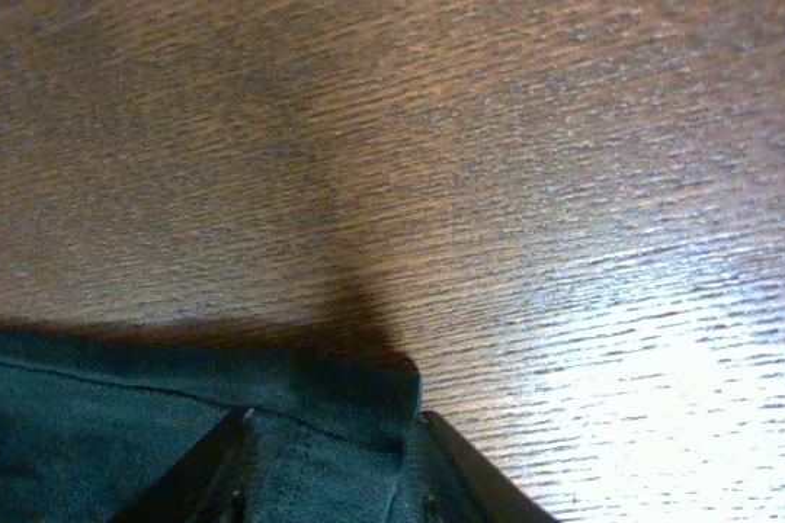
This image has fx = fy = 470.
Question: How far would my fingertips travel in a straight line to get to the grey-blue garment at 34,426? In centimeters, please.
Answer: The grey-blue garment at 34,426 is 8.3 centimeters away.

